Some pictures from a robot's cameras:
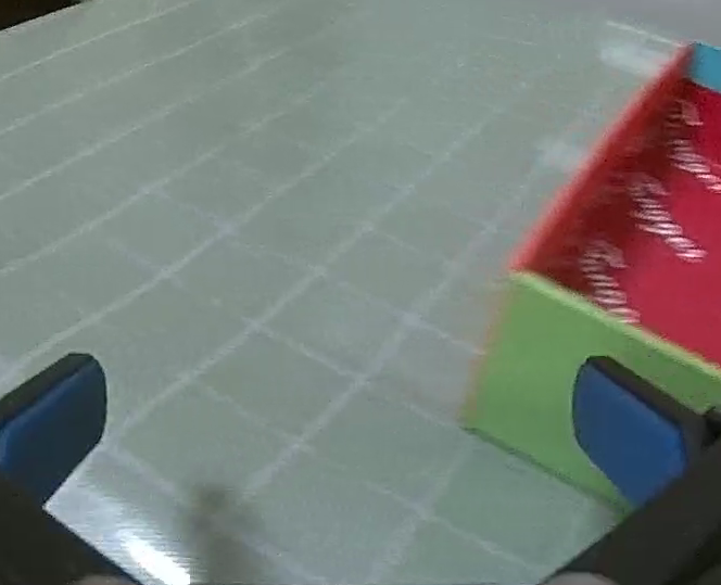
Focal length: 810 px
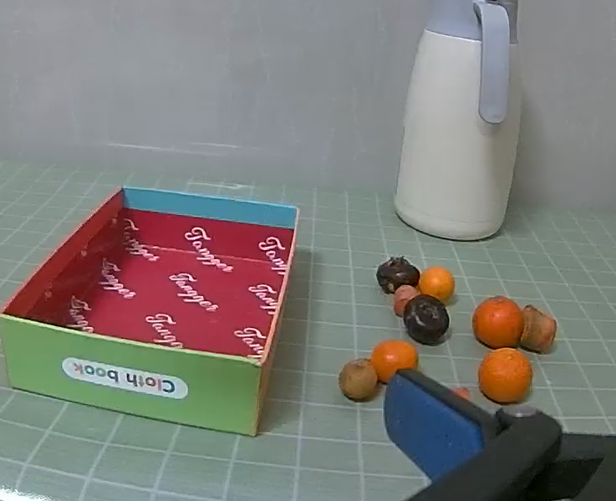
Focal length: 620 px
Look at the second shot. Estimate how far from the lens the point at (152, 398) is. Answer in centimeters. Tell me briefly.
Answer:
Roughly 34.7 cm.
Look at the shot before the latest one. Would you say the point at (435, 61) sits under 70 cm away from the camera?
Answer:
yes
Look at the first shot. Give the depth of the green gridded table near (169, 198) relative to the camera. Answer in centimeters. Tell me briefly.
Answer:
About 28.7 cm from the camera.
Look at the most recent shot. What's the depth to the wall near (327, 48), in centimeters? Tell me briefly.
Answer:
Depth: 71.9 cm.
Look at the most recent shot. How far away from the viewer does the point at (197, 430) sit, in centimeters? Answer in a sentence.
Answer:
The camera is 35.5 cm from the point at (197, 430).
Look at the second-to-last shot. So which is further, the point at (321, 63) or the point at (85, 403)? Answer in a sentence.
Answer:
I think the point at (321, 63).
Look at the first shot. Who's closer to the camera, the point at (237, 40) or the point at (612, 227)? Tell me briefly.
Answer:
Should be the point at (612, 227).
